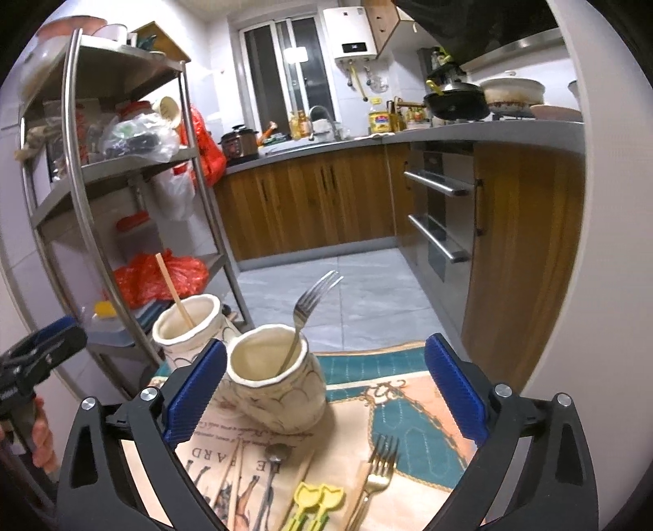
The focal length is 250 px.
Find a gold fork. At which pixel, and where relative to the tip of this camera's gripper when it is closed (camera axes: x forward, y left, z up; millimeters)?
(378, 461), offset (53, -46, -143)

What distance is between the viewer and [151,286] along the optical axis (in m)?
0.567

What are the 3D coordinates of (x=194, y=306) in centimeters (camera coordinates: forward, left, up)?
(25.6, 15.1, -4.1)

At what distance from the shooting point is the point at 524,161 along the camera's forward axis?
1.057ft

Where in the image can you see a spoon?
[277,453]

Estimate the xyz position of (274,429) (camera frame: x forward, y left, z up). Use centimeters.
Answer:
(21.4, 5.4, -16.1)

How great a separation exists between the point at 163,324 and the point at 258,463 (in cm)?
17.8

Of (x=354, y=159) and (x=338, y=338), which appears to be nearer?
(x=338, y=338)

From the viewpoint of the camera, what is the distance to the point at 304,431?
0.746ft

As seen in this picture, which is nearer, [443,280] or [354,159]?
[443,280]

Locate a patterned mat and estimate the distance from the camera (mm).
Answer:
[407,408], 230 mm

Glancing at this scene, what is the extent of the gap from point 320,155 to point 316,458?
5.150 feet

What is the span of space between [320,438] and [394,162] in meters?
1.432

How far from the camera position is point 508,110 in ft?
1.637

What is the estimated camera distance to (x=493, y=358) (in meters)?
0.542

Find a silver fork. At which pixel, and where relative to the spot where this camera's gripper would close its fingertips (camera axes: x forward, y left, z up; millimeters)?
[306, 310], offset (89, 20, 2)

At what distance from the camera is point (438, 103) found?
0.842m

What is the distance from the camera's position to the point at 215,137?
161.8cm

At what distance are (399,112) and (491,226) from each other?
1.544m

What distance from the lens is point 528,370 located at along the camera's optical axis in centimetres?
37.6

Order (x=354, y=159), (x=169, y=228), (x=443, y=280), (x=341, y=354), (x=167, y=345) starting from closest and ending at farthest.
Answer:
(x=167, y=345), (x=341, y=354), (x=443, y=280), (x=169, y=228), (x=354, y=159)
